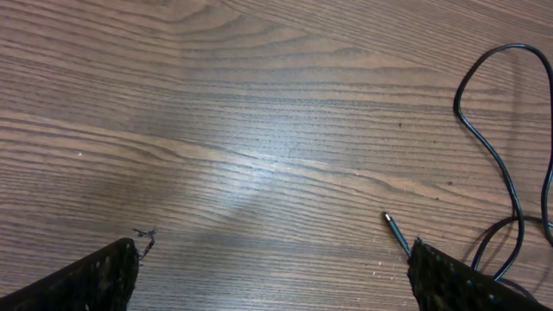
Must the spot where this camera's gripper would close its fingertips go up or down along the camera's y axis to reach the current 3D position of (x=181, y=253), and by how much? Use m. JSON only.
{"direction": "down", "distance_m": 0.044}

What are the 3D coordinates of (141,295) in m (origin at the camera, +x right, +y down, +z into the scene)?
(-0.105, 0.108, 0.214)

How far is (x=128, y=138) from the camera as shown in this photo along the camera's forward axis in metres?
0.219

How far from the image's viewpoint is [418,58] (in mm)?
292

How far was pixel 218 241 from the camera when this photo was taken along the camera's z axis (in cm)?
23.0

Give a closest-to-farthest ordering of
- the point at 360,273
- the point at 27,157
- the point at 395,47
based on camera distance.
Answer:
the point at 27,157 → the point at 360,273 → the point at 395,47

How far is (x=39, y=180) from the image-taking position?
0.664 feet

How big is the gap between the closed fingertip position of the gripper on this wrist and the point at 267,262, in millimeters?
155

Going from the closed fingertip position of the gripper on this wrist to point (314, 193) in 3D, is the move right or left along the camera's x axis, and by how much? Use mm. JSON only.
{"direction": "right", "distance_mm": 35}

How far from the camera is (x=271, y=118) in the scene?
0.814ft

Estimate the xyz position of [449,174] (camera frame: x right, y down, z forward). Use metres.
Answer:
(0.180, 0.020, 0.292)

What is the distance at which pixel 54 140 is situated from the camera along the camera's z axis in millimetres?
206

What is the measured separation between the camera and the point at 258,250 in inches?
9.37

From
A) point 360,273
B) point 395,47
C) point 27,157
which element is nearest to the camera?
point 27,157

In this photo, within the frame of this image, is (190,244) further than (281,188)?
No

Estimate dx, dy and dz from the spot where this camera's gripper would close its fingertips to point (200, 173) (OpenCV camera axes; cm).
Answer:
(-6.2, -2.0, 13.5)

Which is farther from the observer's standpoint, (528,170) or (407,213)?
(528,170)

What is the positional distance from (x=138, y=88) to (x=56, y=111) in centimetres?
6.0

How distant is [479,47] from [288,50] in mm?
226

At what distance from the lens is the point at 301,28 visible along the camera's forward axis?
262 millimetres

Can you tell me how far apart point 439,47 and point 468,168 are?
13.5 cm

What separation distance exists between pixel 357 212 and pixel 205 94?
17.3cm

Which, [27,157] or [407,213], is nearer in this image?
[27,157]

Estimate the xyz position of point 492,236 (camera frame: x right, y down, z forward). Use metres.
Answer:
(0.233, 0.087, 0.300)

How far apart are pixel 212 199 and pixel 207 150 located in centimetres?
4.1

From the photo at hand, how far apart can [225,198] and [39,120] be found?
0.488ft

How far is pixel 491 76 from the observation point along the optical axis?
12.38 inches
